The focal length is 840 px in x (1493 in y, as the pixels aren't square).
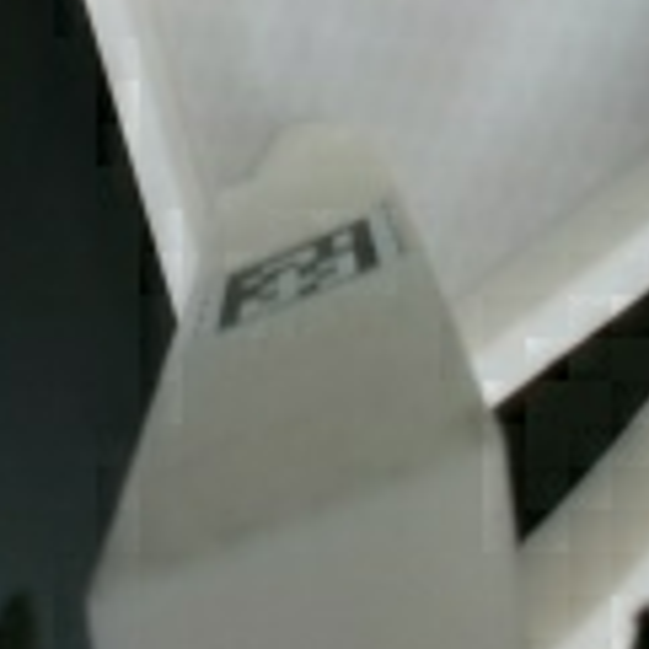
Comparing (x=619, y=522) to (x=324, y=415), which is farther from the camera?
(x=619, y=522)

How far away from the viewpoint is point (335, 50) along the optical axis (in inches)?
7.21

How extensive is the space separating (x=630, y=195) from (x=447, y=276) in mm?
39

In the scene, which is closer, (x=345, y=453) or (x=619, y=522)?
(x=345, y=453)

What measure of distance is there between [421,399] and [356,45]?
119 millimetres

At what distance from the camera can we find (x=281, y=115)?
0.606 ft

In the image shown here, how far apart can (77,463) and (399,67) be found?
90 mm

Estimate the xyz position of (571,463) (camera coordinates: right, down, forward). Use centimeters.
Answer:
(5.6, 1.8, 19.8)

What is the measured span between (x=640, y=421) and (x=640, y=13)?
0.051 meters

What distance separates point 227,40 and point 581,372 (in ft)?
0.294

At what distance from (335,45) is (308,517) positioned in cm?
12.9

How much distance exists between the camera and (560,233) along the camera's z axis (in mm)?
188

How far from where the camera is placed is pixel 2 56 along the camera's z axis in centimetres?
18.3

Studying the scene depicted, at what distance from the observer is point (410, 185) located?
18.8cm

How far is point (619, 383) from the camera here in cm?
19.6

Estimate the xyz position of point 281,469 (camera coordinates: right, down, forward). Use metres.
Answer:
(-0.003, 0.006, 0.067)

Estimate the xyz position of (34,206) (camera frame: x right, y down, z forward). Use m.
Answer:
(-0.065, -0.015, 0.188)

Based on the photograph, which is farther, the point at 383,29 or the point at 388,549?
the point at 383,29

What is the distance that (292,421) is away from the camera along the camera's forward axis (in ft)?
0.241

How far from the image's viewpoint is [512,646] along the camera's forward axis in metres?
0.063

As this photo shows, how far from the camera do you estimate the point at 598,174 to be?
0.188m
